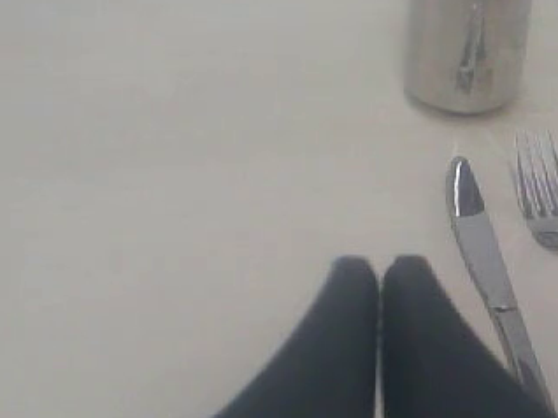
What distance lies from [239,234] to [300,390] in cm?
32.7

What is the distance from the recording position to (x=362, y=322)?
3.89 inches

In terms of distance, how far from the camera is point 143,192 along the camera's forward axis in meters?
0.437

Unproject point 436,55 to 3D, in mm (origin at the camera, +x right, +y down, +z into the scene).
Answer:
(84, -82, 453)

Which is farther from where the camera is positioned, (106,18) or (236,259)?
(106,18)

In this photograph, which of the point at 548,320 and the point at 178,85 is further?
the point at 178,85

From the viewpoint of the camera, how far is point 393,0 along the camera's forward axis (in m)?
0.597

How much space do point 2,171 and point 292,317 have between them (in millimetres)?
181

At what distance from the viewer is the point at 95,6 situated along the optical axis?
23.42 inches

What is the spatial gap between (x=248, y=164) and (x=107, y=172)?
0.070m

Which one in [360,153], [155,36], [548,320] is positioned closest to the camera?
[548,320]

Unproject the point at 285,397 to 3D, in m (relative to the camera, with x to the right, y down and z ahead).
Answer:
(0.001, 0.017, 0.081)

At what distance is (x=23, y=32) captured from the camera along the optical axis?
56.8 centimetres

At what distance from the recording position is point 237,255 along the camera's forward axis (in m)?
0.398

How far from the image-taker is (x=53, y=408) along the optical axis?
0.344 m

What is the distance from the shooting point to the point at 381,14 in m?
0.580

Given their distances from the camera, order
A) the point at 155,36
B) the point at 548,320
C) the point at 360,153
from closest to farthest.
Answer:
the point at 548,320 < the point at 360,153 < the point at 155,36

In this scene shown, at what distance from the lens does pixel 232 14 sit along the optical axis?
1.915 feet

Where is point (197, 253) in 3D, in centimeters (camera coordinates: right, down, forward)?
(-3.6, 1.9, 40.0)

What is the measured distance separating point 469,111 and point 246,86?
132mm

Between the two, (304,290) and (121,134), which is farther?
(121,134)

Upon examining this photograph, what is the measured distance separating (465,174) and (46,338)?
0.203m

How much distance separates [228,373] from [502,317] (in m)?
0.113
